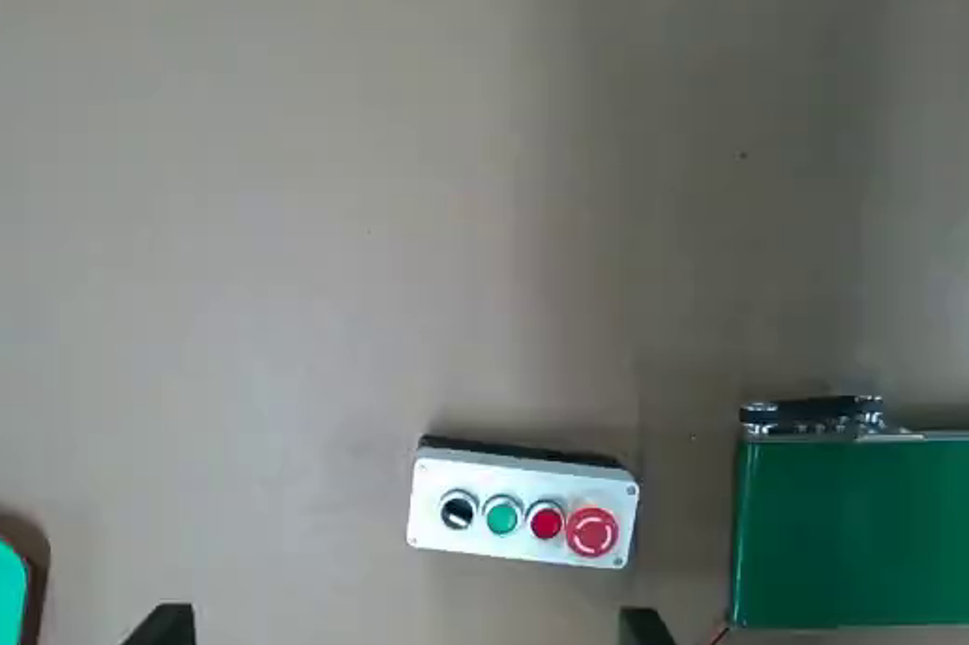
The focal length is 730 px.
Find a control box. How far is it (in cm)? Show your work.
Pixel: (523, 503)
Opposite edges: (411, 490), (637, 517)
Apparent span = sqrt((637 - 411)^2 + (517 - 490)^2) = 228 px
True span: about 17.1 cm
Depth = focal length * true span / apparent span = 730 * 17.1 / 228 = 54.8 cm
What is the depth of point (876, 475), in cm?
55.1
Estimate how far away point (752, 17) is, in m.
0.55
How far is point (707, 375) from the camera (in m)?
0.60
